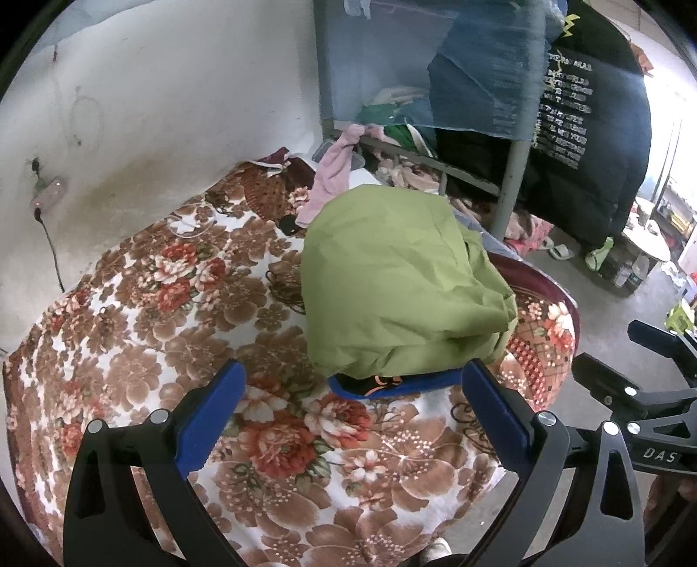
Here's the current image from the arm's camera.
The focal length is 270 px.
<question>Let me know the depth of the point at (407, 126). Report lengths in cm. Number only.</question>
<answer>88.2</answer>
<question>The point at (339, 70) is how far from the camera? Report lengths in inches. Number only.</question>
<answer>34.8</answer>
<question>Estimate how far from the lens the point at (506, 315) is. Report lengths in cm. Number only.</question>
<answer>29.1</answer>
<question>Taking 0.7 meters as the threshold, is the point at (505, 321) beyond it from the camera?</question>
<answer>no</answer>
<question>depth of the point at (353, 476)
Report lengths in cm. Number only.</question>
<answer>37.8</answer>
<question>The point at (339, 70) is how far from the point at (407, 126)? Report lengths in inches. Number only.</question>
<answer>16.5</answer>
